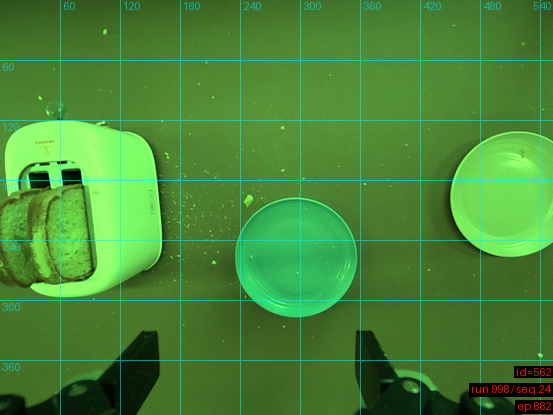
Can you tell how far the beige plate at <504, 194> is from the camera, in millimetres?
about 534 millimeters
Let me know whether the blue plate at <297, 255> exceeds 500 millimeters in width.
no
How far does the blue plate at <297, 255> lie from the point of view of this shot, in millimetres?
about 560 millimeters
